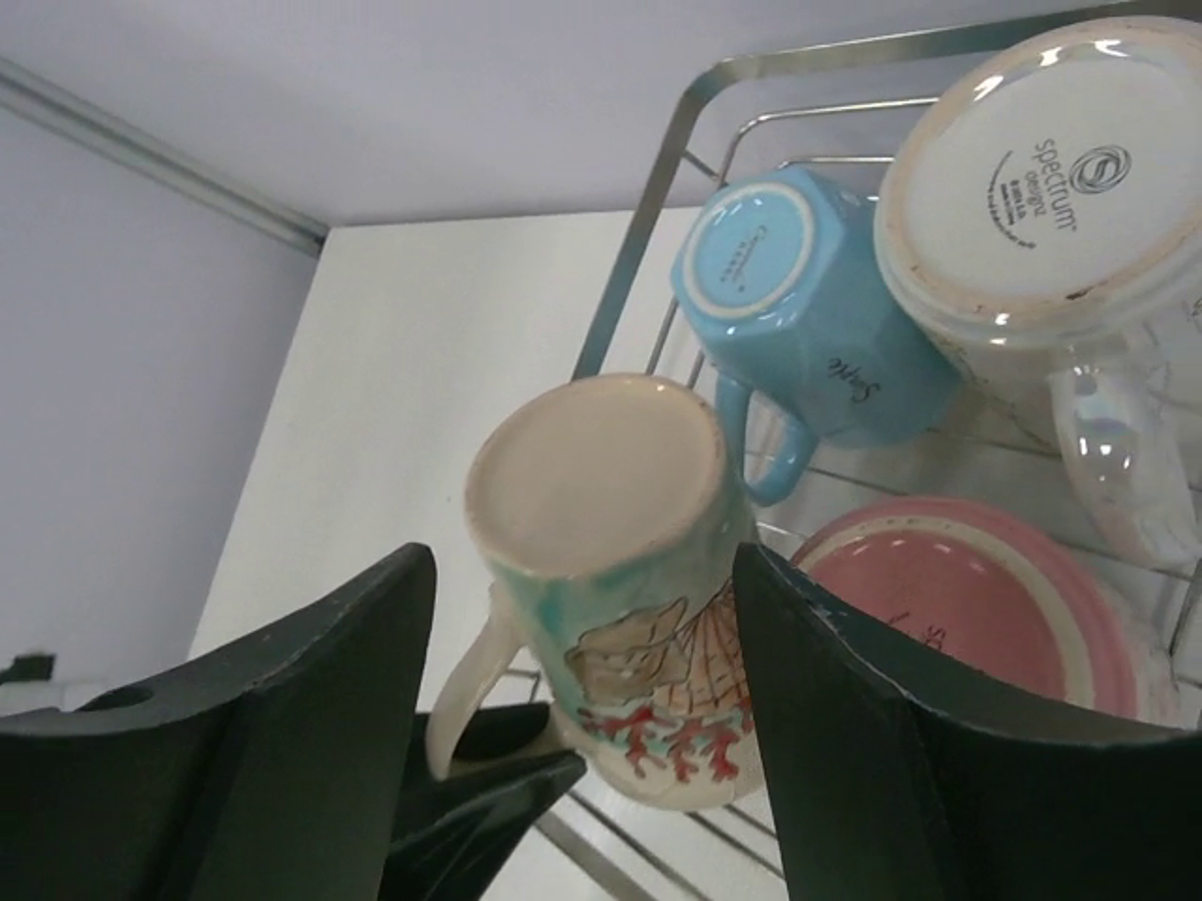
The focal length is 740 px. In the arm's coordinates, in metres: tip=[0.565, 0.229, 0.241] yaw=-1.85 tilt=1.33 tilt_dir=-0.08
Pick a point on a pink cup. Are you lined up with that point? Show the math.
Pink cup: pixel (958, 573)
Where the gripper would land if it went straight down: (682, 588)
Error right in the picture: about 0.056 m
Error up in the picture: about 0.000 m
Picture right, in the arm's axes = (cos(yaw), sin(yaw)) = (cos(-1.85), sin(-1.85)) = (-0.276, -0.961)
Picture up, in the arm's axes = (-sin(yaw), cos(yaw)) = (0.961, -0.276)
Move = error right * picture right + error up * picture up = 0.056 * (-0.276, -0.961) + 0.000 * (0.961, -0.276) = (-0.015, -0.054) m
Target = tip + move = (0.565, 0.229) + (-0.015, -0.054) = (0.550, 0.175) m
Length of the move = sqrt((-0.015)^2 + (-0.054)^2) = 0.056 m
Lined up (within 0.02 m)? 0.056 >= 0.02, so no
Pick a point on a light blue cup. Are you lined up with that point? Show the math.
Light blue cup: pixel (799, 323)
Where the gripper would land if it went straight down: (682, 588)
Error right in the picture: about 0.023 m
Error up in the picture: about 0.083 m
Picture right, in the arm's axes = (cos(yaw), sin(yaw)) = (cos(-1.85), sin(-1.85)) = (-0.276, -0.961)
Picture up, in the arm's axes = (-sin(yaw), cos(yaw)) = (0.961, -0.276)
Move = error right * picture right + error up * picture up = 0.023 * (-0.276, -0.961) + 0.083 * (0.961, -0.276) = (0.073, -0.045) m
Target = tip + move = (0.565, 0.229) + (0.073, -0.045) = (0.638, 0.184) m
Length of the move = sqrt(0.073^2 + (-0.045)^2) = 0.086 m
Lined up (within 0.02 m)? 0.086 >= 0.02, so no
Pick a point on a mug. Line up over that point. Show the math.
Mug: pixel (611, 517)
Where the gripper would land if it went straight down: (682, 588)
Error right in the picture: about -0.011 m
Error up in the picture: about 0.017 m
Picture right, in the arm's axes = (cos(yaw), sin(yaw)) = (cos(-1.85), sin(-1.85)) = (-0.276, -0.961)
Picture up, in the arm's axes = (-sin(yaw), cos(yaw)) = (0.961, -0.276)
Move = error right * picture right + error up * picture up = -0.011 * (-0.276, -0.961) + 0.017 * (0.961, -0.276) = (0.019, 0.006) m
Target = tip + move = (0.565, 0.229) + (0.019, 0.006) = (0.584, 0.235) m
Length of the move = sqrt(0.019^2 + 0.006^2) = 0.01992 m
Lined up already (within 0.02 m)? 0.01992 < 0.02, so yes
